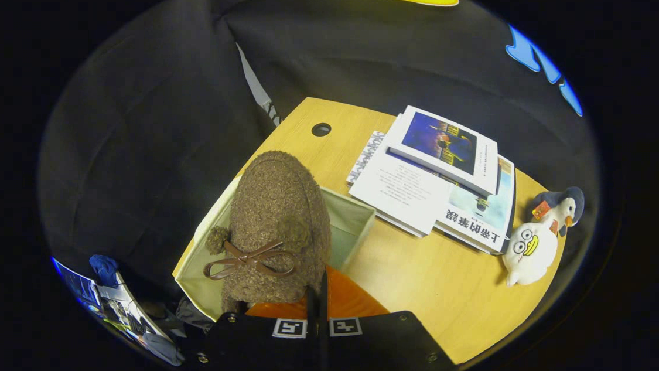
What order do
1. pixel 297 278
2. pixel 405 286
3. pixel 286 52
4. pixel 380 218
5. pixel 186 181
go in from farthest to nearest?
pixel 186 181 > pixel 286 52 > pixel 380 218 > pixel 405 286 > pixel 297 278

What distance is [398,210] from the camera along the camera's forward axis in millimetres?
299

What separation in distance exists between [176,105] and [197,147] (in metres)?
0.211

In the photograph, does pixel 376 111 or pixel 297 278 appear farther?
pixel 376 111

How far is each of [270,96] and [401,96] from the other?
53.1cm

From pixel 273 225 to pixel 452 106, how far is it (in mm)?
527

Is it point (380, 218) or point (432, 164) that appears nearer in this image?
point (432, 164)

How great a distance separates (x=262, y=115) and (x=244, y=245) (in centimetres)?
79.2

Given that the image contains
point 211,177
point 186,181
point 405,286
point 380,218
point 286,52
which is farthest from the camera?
point 211,177

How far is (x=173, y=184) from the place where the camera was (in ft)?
1.709

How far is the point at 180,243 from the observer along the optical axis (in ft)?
2.059

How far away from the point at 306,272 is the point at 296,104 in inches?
28.69

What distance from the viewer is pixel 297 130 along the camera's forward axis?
1.768 ft

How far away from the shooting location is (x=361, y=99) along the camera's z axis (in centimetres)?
52.6

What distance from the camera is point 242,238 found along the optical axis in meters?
0.107

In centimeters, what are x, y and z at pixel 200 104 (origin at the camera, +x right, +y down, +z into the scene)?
(-43.7, -32.4, 47.7)

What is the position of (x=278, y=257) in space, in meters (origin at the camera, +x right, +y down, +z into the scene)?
(-0.029, 0.048, 0.100)

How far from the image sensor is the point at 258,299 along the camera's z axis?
0.266 ft

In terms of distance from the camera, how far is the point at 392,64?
0.362 meters

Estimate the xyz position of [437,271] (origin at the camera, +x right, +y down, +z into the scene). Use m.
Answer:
(0.218, 0.193, 0.290)

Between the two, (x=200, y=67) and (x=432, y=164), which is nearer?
(x=432, y=164)

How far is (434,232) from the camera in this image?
335 millimetres

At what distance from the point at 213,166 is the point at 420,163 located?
0.723 metres
